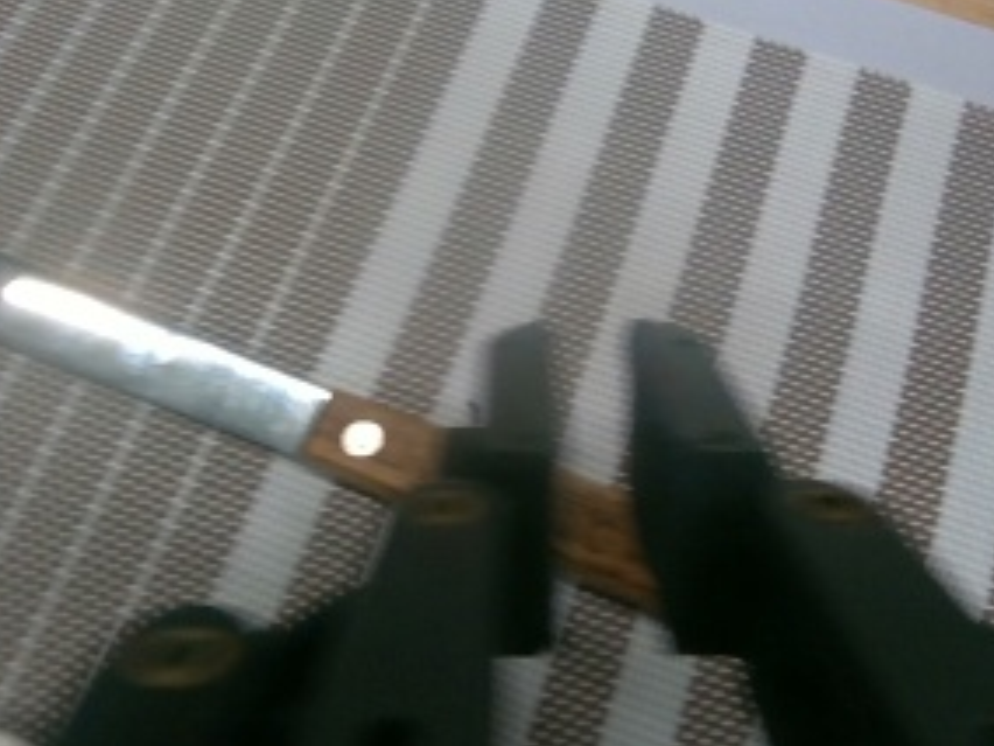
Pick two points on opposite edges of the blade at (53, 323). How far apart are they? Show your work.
True size ~ 1.4 cm
Endpoints: (39, 357), (68, 289)
Size in the image = sqrt((68 - 39)**2 + (357 - 289)**2) = 74 px
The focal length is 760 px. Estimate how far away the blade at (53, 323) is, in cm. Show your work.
Depth = focal length * true size / size in the image = 760 * 1.4 / 74 = 14.4 cm
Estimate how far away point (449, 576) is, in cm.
6.3
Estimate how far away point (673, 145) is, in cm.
15.9
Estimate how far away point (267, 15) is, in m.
0.163
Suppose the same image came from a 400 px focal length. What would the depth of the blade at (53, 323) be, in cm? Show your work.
Depth = focal length * true size / size in the image = 400 * 1.4 / 74 = 7.6 cm
